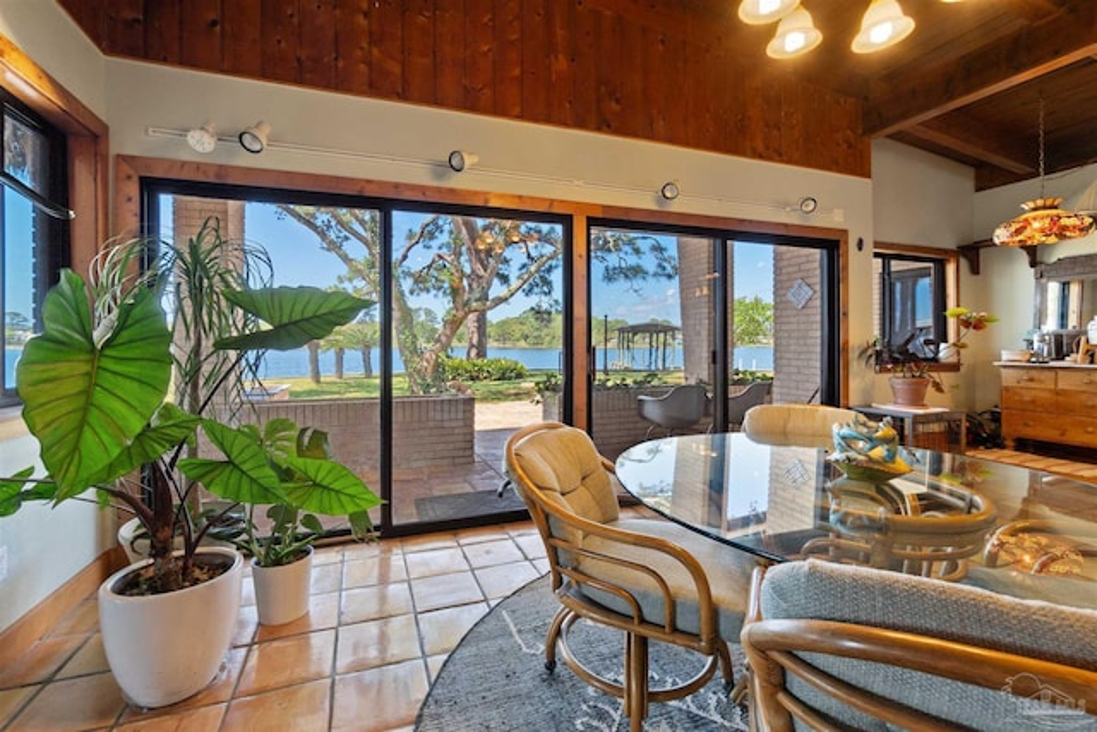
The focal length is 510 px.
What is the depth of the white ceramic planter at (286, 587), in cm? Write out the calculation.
Edge pixels: (310, 548), (261, 624)
Actual size ~ 37.0 cm
Apparent size = sqrt((310 - 261)**2 + (624 - 548)**2) = 90 px
Distance from the camera = focal length * actual size / apparent size = 510 * 37.0 / 90 = 209.7 cm
